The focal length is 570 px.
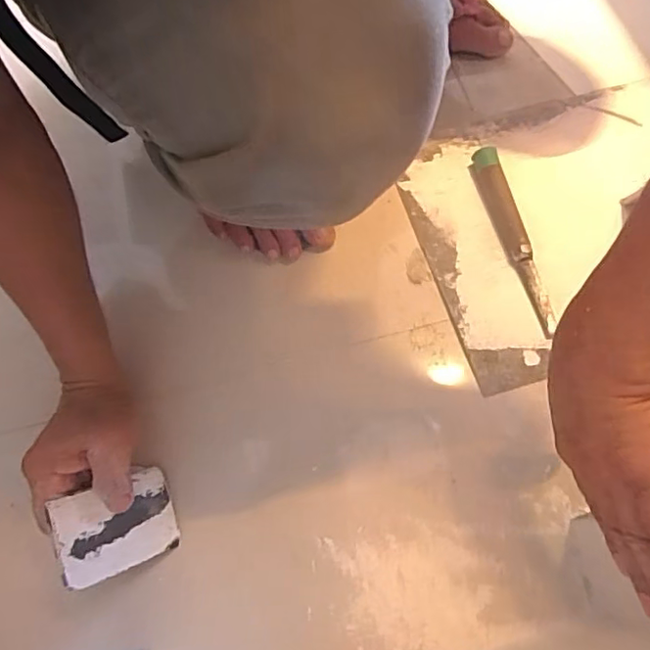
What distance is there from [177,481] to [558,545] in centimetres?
31.8

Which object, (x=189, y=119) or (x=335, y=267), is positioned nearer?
(x=189, y=119)

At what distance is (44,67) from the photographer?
486mm

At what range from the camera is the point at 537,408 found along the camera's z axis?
0.506 m

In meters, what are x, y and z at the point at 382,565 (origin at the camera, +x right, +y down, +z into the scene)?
(0.046, 0.194, 0.460)

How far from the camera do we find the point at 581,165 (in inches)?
23.84

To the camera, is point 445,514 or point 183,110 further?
point 445,514

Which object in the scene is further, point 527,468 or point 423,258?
point 423,258

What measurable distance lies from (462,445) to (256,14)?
1.297ft

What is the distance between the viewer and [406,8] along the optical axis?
0.205 metres

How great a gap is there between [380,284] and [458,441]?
0.167m

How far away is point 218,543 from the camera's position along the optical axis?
0.479 m

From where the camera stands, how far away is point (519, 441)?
0.497m

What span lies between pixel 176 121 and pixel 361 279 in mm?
338

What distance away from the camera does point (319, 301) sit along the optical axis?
556 mm

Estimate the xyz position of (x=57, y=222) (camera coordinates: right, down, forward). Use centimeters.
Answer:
(-20.3, -7.8, 43.2)

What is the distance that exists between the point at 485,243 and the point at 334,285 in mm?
156

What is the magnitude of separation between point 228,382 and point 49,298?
0.163 m

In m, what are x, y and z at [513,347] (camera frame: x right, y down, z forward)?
(0.173, 0.020, 0.525)

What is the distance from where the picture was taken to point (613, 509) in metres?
0.345

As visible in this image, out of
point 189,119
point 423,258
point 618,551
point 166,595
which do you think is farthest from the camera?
point 423,258

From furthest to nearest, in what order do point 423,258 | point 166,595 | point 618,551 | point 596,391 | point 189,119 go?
point 423,258
point 166,595
point 618,551
point 596,391
point 189,119

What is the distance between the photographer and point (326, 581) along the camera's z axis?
1.502 ft
